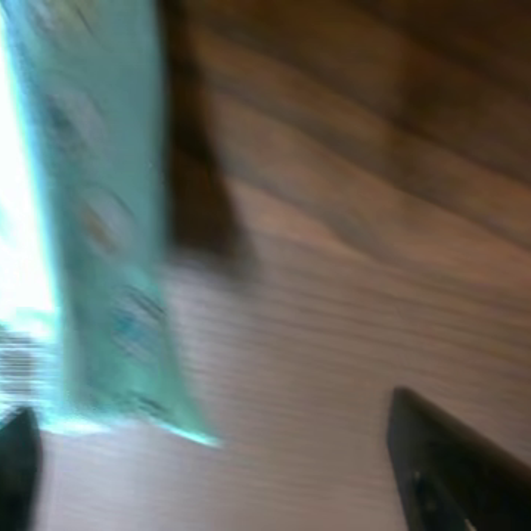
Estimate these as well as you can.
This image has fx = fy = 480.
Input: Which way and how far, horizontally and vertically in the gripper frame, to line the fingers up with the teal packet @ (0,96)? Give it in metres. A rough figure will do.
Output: 0.03 metres to the left, 0.06 metres up
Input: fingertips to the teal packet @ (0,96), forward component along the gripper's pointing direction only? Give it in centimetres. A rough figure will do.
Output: Around 1 centimetre
